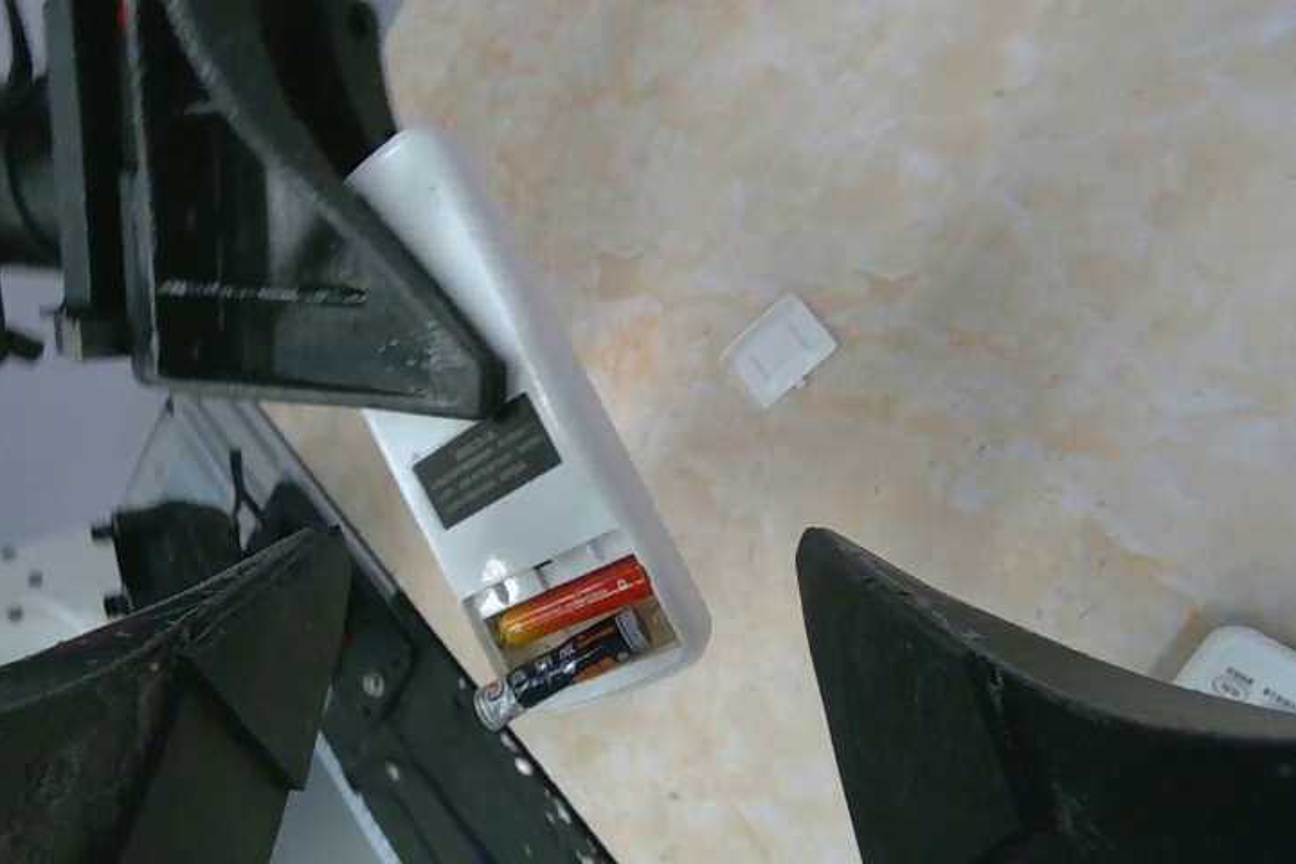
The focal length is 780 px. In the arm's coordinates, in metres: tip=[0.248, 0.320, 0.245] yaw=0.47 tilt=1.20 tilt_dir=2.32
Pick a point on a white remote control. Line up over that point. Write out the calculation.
White remote control: at (517, 432)
Going straight down, the gripper lands at: (618, 552)
Gap right in the picture ≈ -0.016 m
Gap up in the picture ≈ 0.025 m
Picture right, in the arm's axes = (cos(yaw), sin(yaw)) = (cos(0.47), sin(0.47)) = (0.892, 0.453)
Picture up, in the arm's axes = (-sin(yaw), cos(yaw)) = (-0.453, 0.892)
Move = gap right × picture right + gap up × picture up = -0.016 × (0.892, 0.453) + 0.025 × (-0.453, 0.892) = (-0.026, 0.015) m
New position = tip + move = (0.248, 0.320) + (-0.026, 0.015) = (0.222, 0.335) m
Distance to move = √((-0.026)² + 0.015²) = 0.030 m
Already lined up (within 0.02 m)? 0.030 ≥ 0.02, so no
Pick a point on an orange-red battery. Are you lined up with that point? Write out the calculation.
Orange-red battery: at (576, 600)
Going straight down, the gripper lands at: (618, 552)
Gap right in the picture ≈ -0.013 m
Gap up in the picture ≈ -0.009 m
Picture right, in the arm's axes = (cos(yaw), sin(yaw)) = (cos(0.47), sin(0.47)) = (0.892, 0.453)
Picture up, in the arm's axes = (-sin(yaw), cos(yaw)) = (-0.453, 0.892)
Move = gap right × picture right + gap up × picture up = -0.013 × (0.892, 0.453) + (-0.009) × (-0.453, 0.892) = (-0.008, -0.014) m
New position = tip + move = (0.248, 0.320) + (-0.008, -0.014) = (0.240, 0.306) m
Distance to move = √((-0.008)² + (-0.014)²) = 0.016 m
Lined up (within 0.02 m)? 0.016 < 0.02, so yes
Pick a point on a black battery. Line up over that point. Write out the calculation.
Black battery: at (571, 668)
Going straight down, the gripper lands at: (618, 552)
Gap right in the picture ≈ -0.017 m
Gap up in the picture ≈ -0.024 m
Picture right, in the arm's axes = (cos(yaw), sin(yaw)) = (cos(0.47), sin(0.47)) = (0.892, 0.453)
Picture up, in the arm's axes = (-sin(yaw), cos(yaw)) = (-0.453, 0.892)
Move = gap right × picture right + gap up × picture up = -0.017 × (0.892, 0.453) + (-0.024) × (-0.453, 0.892) = (-0.004, -0.029) m
New position = tip + move = (0.248, 0.320) + (-0.004, -0.029) = (0.244, 0.291) m
Distance to move = √((-0.004)² + (-0.029)²) = 0.029 m
Already lined up (within 0.02 m)? 0.029 ≥ 0.02, so no
